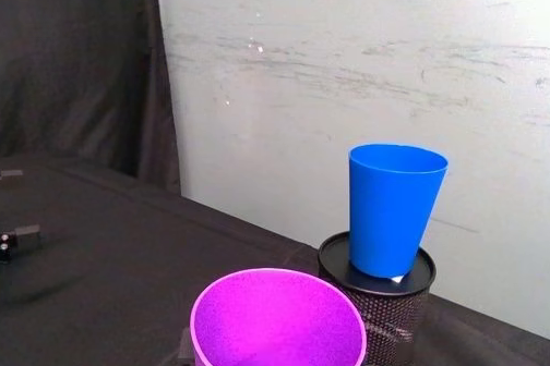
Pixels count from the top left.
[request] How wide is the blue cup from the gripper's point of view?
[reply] roughly 5.1 cm
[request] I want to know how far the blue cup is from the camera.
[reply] Approximately 26.2 cm.
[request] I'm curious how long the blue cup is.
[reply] Maybe 9.5 cm.
